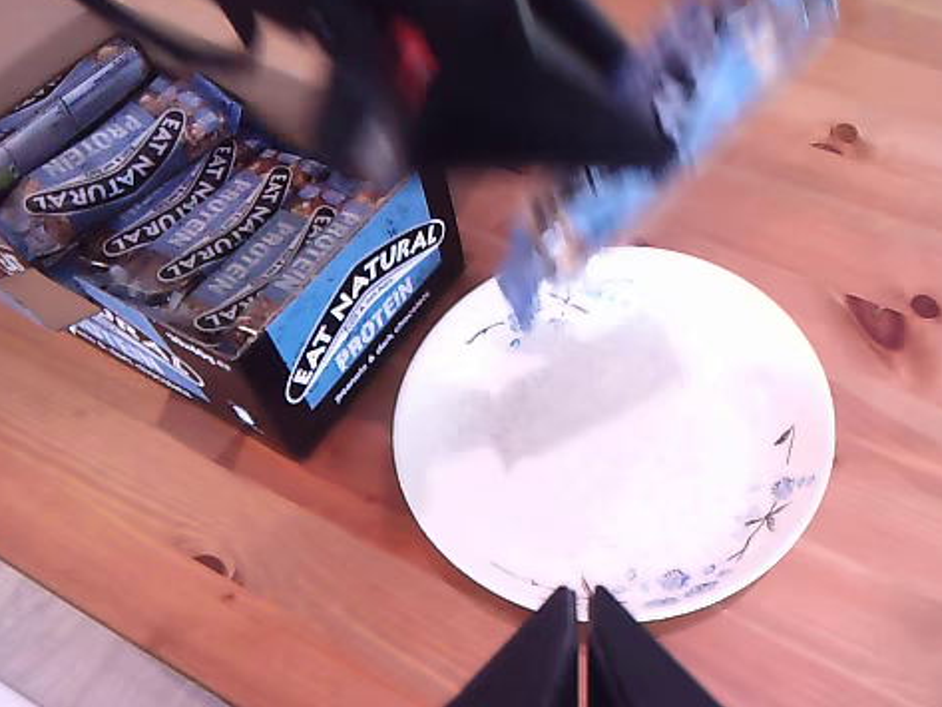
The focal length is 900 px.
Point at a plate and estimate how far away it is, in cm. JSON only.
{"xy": [636, 449], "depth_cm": 41.9}
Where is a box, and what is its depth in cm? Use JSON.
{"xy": [307, 365], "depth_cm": 40.0}
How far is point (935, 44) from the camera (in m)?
0.560
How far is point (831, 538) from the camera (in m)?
0.399
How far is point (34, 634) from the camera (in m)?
0.398
